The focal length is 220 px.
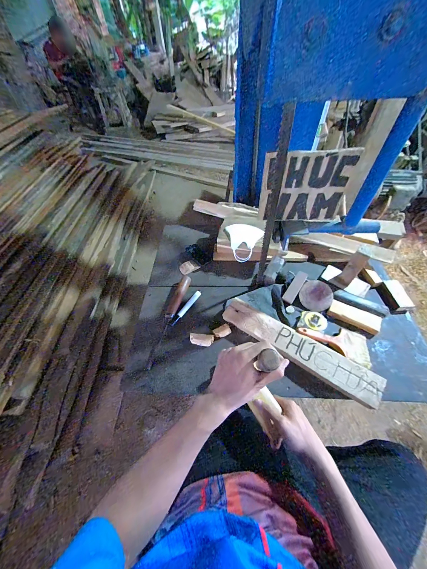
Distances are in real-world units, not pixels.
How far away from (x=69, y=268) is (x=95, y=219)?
43.0 centimetres

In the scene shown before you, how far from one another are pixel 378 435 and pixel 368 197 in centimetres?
119.8

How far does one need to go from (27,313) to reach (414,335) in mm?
1528

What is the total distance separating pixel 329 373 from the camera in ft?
1.63

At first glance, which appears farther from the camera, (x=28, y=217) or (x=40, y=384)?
(x=28, y=217)

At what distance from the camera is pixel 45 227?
1224mm

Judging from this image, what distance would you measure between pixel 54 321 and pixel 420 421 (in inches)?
75.67

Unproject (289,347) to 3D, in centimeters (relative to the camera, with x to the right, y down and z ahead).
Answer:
(19.0, 15.7, 54.0)

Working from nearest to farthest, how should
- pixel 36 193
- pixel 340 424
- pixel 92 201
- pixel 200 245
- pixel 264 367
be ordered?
1. pixel 264 367
2. pixel 200 245
3. pixel 340 424
4. pixel 36 193
5. pixel 92 201

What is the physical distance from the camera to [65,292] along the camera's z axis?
1.21 m

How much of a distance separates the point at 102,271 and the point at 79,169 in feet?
2.69

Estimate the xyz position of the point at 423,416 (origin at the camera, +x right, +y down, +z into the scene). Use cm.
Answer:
(104.9, 66.0, 108.1)

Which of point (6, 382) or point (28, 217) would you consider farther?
point (28, 217)

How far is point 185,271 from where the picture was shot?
0.74 meters

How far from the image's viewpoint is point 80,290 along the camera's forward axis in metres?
1.27

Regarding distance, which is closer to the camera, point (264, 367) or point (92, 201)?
point (264, 367)

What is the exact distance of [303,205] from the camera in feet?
1.59

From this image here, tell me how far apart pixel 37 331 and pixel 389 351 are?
4.648 feet

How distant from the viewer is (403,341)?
56.6cm

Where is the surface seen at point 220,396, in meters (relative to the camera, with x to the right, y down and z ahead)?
(0.011, 0.181, 0.348)

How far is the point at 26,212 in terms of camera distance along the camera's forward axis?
1174 millimetres

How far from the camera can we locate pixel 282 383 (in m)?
0.53

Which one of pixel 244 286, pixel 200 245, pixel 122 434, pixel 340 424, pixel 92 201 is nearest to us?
pixel 122 434
